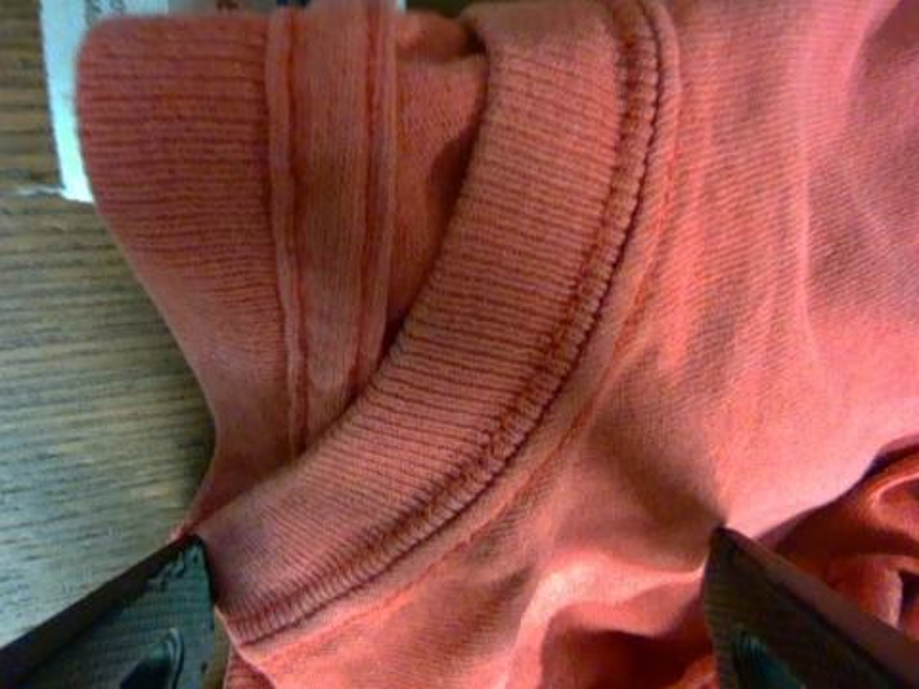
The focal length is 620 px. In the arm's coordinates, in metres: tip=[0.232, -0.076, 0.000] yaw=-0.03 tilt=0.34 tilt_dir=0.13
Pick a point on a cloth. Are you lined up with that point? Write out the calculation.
Cloth: at (602, 261)
Going straight down, the gripper lands at: (455, 565)
Error right in the picture ≈ 0.017 m
Error up in the picture ≈ 0.048 m
Picture right, in the arm's axes = (cos(yaw), sin(yaw)) = (cos(-0.03), sin(-0.03)) = (1.000, -0.030)
Picture up, in the arm's axes = (-sin(yaw), cos(yaw)) = (0.030, 1.000)
Move = error right · picture right + error up · picture up = 0.017 · (1.000, -0.030) + 0.048 · (0.030, 1.000) = (0.018, 0.047) m
New position = tip + move = (0.232, -0.076) + (0.018, 0.047) = (0.250, -0.029) m
Length of the move = √(0.018² + 0.047²) = 0.050 m
Lined up (within 0.02 m)? 0.050 ≥ 0.02, so no
